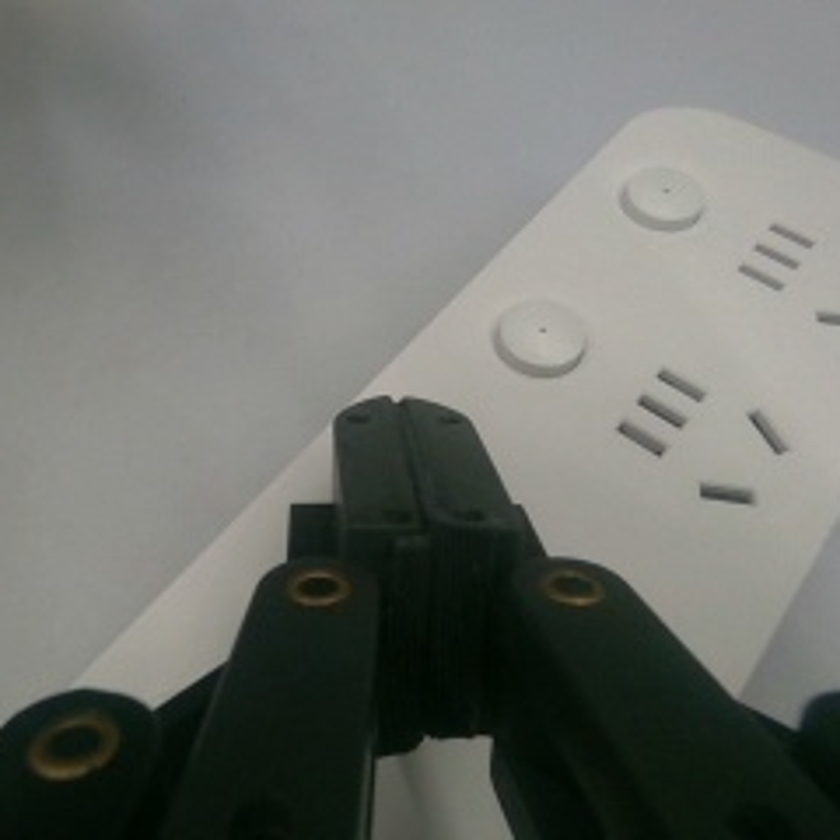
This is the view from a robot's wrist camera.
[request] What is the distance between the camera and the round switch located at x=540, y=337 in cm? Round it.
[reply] 13cm.
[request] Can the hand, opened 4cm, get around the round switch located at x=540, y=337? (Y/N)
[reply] Y.
